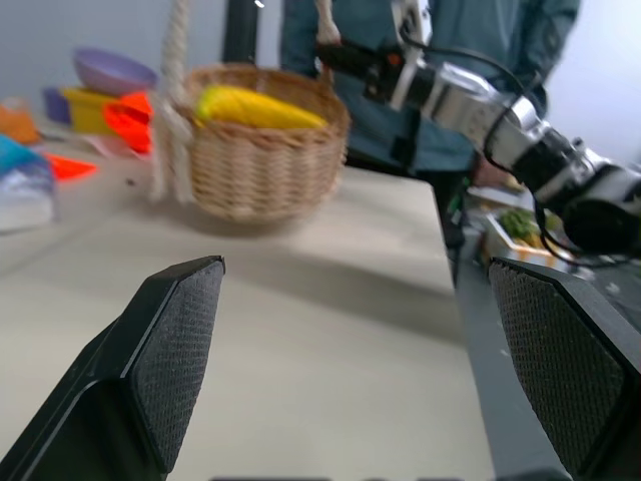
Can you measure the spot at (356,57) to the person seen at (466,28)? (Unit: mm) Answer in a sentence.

The distance of the spot at (356,57) from the person seen at (466,28) is about 427mm.

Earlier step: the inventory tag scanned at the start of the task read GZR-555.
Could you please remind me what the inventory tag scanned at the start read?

The inventory tag read GZR-555.

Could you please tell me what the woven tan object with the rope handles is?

It is a wicker basket.

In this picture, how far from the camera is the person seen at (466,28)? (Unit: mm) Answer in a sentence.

From the viewpoint of this photo, the person seen at (466,28) is 731mm away.

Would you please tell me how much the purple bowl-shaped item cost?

Can't tell from the photo.

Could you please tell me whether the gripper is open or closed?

The gripper is open.

